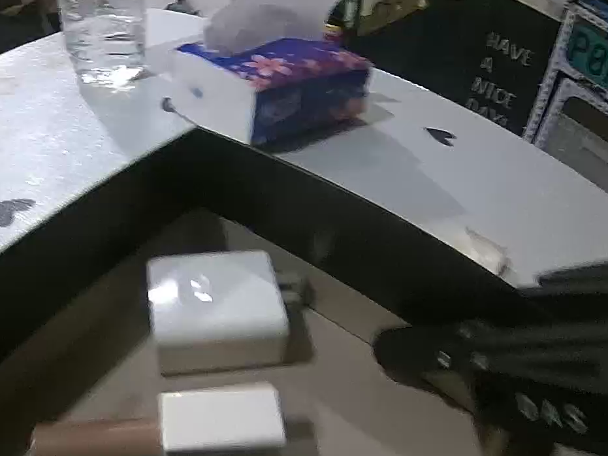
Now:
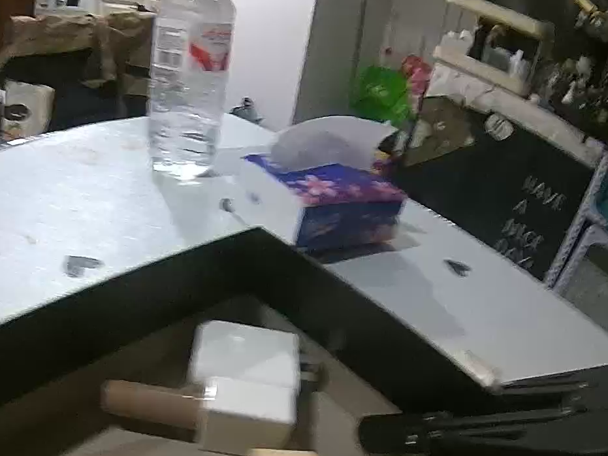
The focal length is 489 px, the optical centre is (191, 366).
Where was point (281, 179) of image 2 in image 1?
[223, 65]
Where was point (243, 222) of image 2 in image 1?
[189, 120]
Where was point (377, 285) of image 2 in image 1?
[356, 169]
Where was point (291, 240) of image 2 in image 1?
[246, 131]
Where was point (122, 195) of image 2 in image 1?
[48, 119]
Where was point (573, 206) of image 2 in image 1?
[542, 61]
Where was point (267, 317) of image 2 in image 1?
[229, 232]
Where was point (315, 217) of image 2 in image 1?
[271, 102]
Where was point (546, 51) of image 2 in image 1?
out of view
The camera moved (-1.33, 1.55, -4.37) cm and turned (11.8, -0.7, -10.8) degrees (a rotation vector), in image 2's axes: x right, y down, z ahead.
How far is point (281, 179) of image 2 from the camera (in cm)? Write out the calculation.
In image 1: (223, 65)
Lens distortion: too large to triangulate
Estimated depth: about 33.0 cm
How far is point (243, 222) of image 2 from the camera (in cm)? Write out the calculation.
In image 1: (189, 120)
Lens distortion: too large to triangulate
Estimated depth: about 38.7 cm
